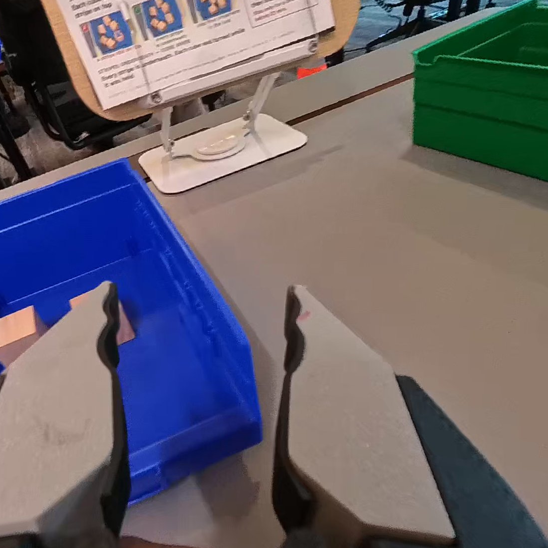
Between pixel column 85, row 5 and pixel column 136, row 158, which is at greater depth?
pixel column 136, row 158
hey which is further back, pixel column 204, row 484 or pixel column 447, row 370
The more distant is pixel column 447, row 370.
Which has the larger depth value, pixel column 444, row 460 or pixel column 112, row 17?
Pixel column 112, row 17, I'd say.
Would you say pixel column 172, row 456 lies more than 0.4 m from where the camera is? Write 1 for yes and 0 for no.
0
